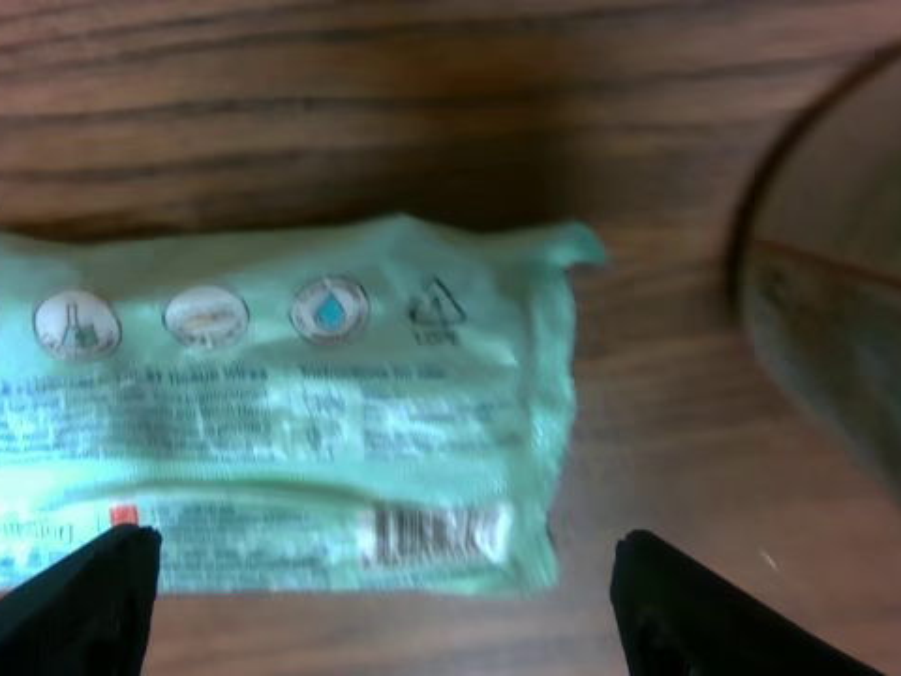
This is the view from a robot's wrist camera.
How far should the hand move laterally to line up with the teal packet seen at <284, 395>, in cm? 1.7 cm to the left
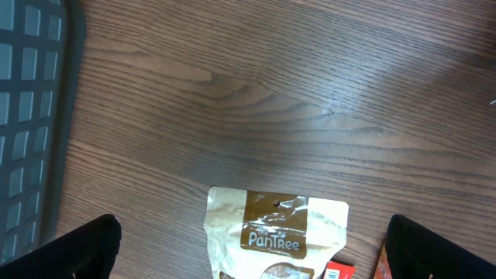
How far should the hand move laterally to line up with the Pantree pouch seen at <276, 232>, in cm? 3.0 cm to the right
